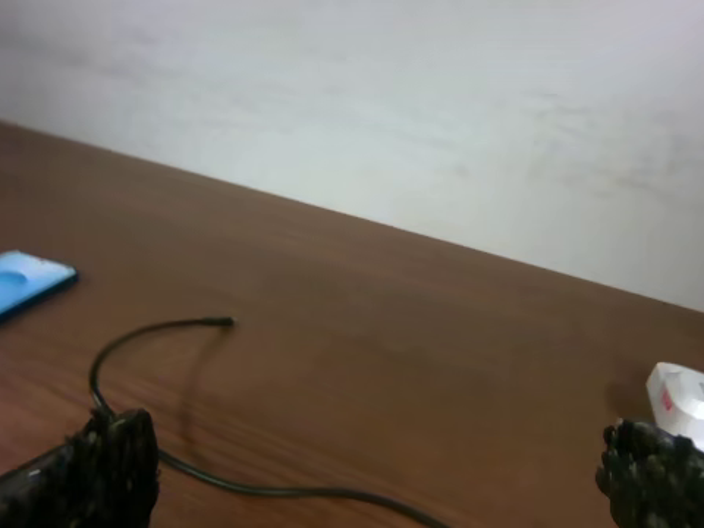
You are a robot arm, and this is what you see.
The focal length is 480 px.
measured depth of the surface at column 156, row 94 - 695 millimetres.
camera-nearest of the surface at column 269, row 370 and the surface at column 459, row 461 - The surface at column 459, row 461.
viewer distance to the surface at column 549, row 462 - 322 millimetres.
range the surface at column 663, row 402 to the surface at column 236, row 395 - 316 millimetres.
real distance the surface at column 577, row 311 to the surface at column 269, row 370 - 347 millimetres.
